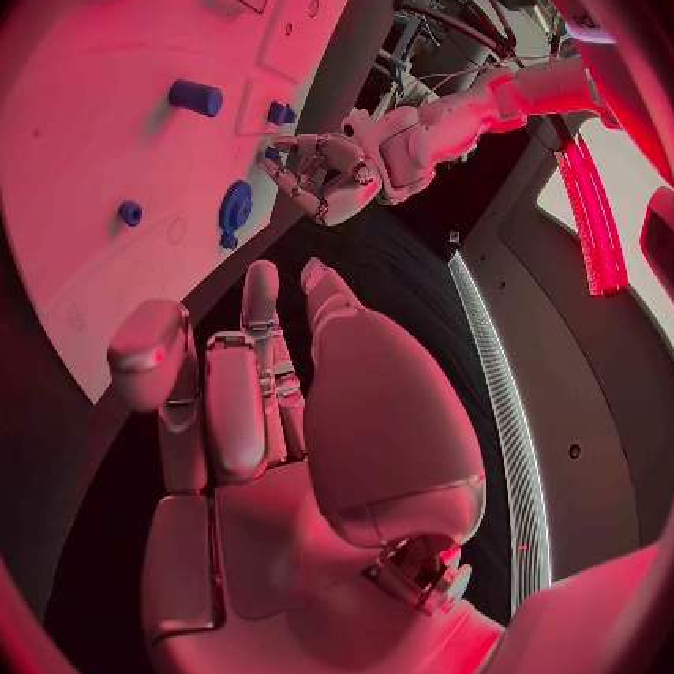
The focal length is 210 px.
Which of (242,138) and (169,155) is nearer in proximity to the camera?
(169,155)

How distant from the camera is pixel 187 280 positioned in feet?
0.74

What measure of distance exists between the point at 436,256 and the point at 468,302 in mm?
767

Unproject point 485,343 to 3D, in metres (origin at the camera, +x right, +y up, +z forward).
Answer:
(1.557, -0.054, 1.934)

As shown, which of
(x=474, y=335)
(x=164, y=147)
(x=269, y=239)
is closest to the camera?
(x=164, y=147)

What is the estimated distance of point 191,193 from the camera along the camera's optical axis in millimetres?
163

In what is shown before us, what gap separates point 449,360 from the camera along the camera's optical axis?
1.45 m

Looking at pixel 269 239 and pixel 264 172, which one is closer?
pixel 264 172

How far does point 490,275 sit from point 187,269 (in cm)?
288.0

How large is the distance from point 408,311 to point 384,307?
0.808ft

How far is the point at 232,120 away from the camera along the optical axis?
6.28 inches

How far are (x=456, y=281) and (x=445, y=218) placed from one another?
2.361ft

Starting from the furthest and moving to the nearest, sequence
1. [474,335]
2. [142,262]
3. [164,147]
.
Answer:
1. [474,335]
2. [142,262]
3. [164,147]

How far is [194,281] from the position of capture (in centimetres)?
24.6

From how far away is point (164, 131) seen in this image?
9.7 centimetres

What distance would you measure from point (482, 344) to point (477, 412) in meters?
0.91

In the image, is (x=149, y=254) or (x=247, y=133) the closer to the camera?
(x=149, y=254)

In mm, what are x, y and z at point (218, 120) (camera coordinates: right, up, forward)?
(-110, 166, 142)

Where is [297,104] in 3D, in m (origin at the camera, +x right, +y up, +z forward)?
(-0.057, 0.291, 0.253)

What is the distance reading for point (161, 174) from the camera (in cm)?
11.6

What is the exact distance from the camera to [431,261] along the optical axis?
8.359ft

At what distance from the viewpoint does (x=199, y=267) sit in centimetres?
24.4

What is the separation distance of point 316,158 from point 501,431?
1863 mm
